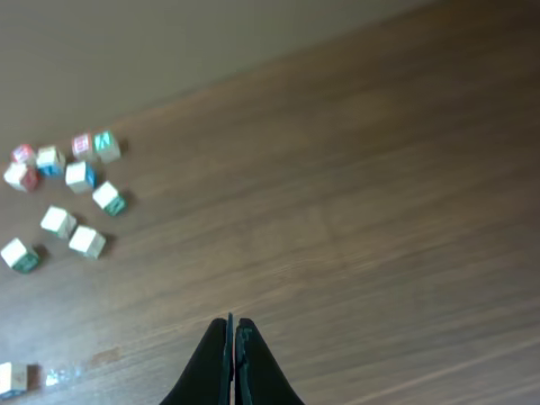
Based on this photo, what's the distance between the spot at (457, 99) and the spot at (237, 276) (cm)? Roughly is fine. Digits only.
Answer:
41
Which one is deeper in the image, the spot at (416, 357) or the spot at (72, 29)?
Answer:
spot at (72, 29)
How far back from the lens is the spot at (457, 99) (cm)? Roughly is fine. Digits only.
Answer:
56
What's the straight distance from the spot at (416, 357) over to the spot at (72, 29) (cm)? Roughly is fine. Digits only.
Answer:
59
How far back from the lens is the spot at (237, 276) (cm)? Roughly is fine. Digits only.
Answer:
45
